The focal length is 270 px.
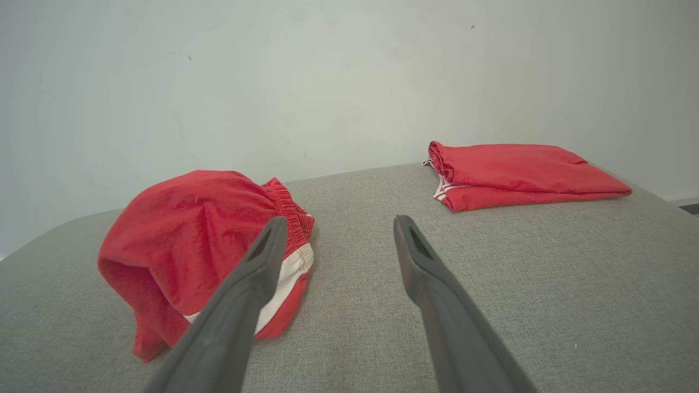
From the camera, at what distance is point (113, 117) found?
23.72 inches

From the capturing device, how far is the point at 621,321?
0.179 meters

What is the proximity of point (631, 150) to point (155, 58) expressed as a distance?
1.072 metres

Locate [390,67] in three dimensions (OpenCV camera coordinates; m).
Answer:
(0.080, -0.300, 0.536)

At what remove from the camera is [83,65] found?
551 millimetres

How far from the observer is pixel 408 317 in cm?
21.0

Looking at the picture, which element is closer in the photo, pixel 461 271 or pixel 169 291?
pixel 169 291

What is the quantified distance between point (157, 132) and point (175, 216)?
57.8 cm

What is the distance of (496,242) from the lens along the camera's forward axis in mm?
261

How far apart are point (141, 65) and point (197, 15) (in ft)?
0.551

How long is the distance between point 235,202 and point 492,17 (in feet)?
1.901

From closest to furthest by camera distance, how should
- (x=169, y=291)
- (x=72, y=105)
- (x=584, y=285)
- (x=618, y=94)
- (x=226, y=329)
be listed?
(x=226, y=329) < (x=169, y=291) < (x=584, y=285) < (x=618, y=94) < (x=72, y=105)

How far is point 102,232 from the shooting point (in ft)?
1.412

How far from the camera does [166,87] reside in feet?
1.868

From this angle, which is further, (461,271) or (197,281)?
(461,271)

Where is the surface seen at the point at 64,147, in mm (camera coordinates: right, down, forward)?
(-724, -174, 642)

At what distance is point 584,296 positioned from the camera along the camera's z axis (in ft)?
0.655

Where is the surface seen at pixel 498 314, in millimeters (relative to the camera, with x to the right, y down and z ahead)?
(112, 75, 200)

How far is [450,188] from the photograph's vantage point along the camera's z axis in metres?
0.321

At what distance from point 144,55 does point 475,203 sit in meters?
0.698

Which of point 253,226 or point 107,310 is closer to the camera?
point 253,226

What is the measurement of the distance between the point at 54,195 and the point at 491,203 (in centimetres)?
107.3

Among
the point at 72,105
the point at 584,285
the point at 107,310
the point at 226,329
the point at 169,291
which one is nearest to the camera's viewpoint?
the point at 226,329
